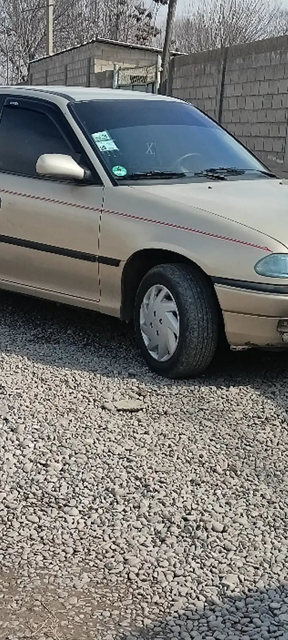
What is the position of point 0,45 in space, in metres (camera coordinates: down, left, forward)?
(-18.96, 9.95, 70.55)

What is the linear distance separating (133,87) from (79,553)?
21216 mm

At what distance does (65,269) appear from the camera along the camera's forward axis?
6.63 m

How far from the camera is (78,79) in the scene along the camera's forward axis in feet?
112

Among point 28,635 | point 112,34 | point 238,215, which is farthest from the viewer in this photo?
point 112,34

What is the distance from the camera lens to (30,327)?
24.1 feet

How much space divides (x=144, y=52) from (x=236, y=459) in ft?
98.7

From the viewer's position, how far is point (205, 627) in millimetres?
3266

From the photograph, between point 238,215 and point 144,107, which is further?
point 144,107

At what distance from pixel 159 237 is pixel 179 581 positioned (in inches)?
112

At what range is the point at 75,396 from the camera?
18.6ft

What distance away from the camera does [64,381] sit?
5961 mm

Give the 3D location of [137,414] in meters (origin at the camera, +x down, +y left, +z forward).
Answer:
(0.51, 0.04, 5.41)

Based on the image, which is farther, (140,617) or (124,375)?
(124,375)

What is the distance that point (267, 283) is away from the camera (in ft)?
18.5

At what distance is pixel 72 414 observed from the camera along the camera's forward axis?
5.36 metres

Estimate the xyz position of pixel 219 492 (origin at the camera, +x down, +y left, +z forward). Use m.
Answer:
(0.75, -0.33, 4.38)

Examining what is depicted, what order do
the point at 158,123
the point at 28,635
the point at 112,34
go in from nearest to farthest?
1. the point at 28,635
2. the point at 158,123
3. the point at 112,34

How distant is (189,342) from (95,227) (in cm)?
106

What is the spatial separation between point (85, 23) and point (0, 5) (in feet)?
20.8

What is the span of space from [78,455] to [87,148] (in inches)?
101

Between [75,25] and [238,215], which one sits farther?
[75,25]

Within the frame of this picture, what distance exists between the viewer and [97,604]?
340 cm
